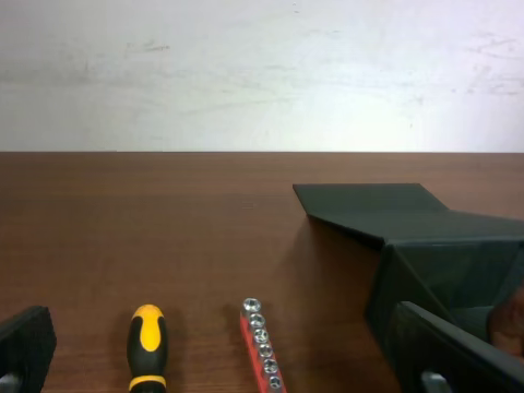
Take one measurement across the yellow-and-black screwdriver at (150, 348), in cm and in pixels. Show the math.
Physical size ≈ 2.8 cm
Edge pixels: (127, 348), (166, 348)
Apparent size = 166 - 127 = 39 px
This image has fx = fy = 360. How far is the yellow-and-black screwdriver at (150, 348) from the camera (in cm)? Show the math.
Depth = focal length · physical size / apparent size = 360 · 2.8 / 39 = 25.8 cm
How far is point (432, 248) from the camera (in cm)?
29.5
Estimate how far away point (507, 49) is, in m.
0.59
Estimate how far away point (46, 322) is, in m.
0.09
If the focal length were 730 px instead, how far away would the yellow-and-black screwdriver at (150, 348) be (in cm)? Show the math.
Depth = focal length · physical size / apparent size = 730 · 2.8 / 39 = 52.4 cm
